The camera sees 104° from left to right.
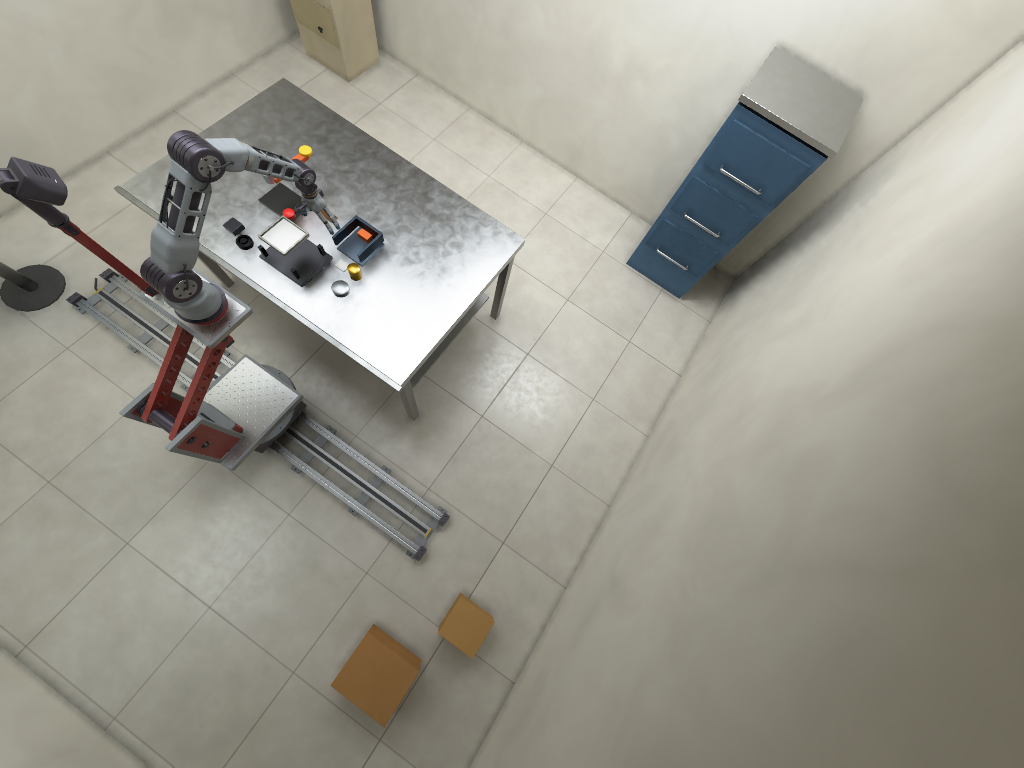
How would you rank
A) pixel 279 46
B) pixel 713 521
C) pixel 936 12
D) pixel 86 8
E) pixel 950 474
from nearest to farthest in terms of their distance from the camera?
pixel 950 474
pixel 713 521
pixel 936 12
pixel 86 8
pixel 279 46

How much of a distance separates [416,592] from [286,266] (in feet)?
5.915

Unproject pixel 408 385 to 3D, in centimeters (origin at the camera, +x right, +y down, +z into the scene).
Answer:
(-49.8, 0.7, 193.0)

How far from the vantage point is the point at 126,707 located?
6.212 feet

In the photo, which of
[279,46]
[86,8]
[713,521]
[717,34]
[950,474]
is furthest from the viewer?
[279,46]

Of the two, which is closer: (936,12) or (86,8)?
(936,12)

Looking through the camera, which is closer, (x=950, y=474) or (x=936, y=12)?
(x=950, y=474)

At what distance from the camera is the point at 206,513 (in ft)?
7.191

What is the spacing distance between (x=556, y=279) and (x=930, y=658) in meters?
2.674

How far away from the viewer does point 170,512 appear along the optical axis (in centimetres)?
216.8

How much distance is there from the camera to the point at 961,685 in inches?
24.64

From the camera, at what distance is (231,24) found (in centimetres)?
296.6

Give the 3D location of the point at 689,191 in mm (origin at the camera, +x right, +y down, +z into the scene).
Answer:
(1062, -1152, 2399)

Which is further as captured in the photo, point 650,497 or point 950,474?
point 650,497

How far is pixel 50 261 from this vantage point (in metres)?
2.491

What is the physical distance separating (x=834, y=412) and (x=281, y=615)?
2.625m

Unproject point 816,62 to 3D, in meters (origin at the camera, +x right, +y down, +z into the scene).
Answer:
(1.535, -1.621, 2.021)

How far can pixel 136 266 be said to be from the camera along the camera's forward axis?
8.408 ft

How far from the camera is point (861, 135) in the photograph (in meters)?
2.139

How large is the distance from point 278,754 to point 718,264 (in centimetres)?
413.3

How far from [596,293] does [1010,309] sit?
2.210 metres

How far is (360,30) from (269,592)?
3.981 metres

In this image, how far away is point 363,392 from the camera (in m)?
2.528
